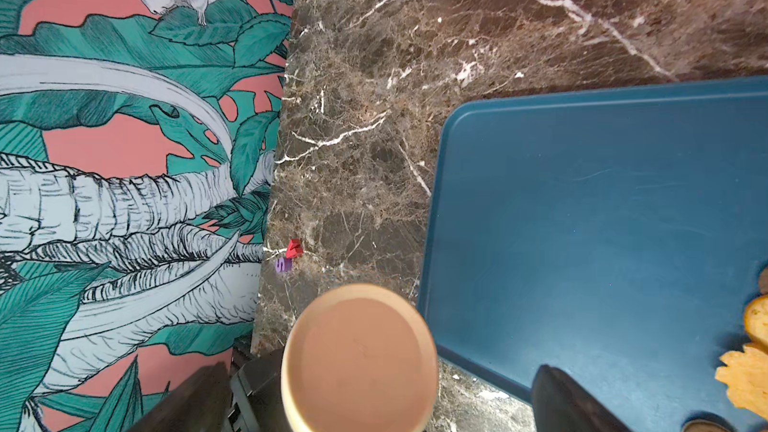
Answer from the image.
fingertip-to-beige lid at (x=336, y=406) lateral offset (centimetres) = 1.9 to the left
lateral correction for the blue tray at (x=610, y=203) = right
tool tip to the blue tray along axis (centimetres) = 18.2
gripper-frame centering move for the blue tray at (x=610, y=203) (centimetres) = 19.7 to the right, 4.1 down
